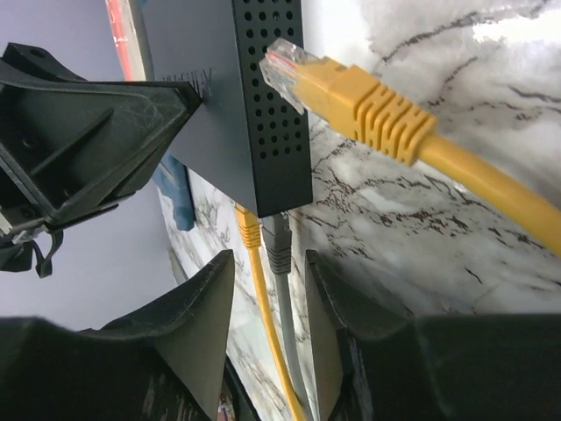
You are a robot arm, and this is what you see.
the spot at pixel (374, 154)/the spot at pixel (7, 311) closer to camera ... spot at pixel (374, 154)
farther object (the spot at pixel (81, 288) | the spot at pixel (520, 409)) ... spot at pixel (81, 288)
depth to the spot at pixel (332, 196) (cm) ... 12.8
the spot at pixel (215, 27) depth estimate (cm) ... 12.1
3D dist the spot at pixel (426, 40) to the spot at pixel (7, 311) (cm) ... 80.7
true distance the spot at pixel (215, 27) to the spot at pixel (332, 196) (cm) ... 7.4
